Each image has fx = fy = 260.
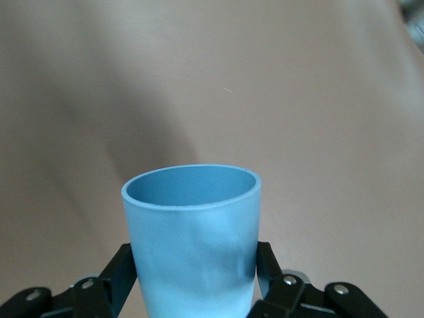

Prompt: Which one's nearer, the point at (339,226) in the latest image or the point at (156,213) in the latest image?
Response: the point at (156,213) in the latest image

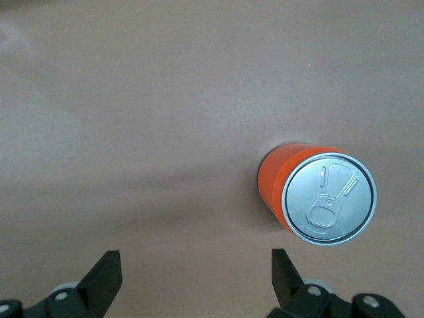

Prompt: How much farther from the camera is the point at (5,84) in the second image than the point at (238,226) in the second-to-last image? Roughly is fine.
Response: 51 centimeters

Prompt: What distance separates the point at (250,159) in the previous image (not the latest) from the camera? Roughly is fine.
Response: 33 centimeters

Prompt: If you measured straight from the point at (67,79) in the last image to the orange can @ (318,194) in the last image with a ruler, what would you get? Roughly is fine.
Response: 63 centimeters

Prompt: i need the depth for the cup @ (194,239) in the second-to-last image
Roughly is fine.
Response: 11 centimeters

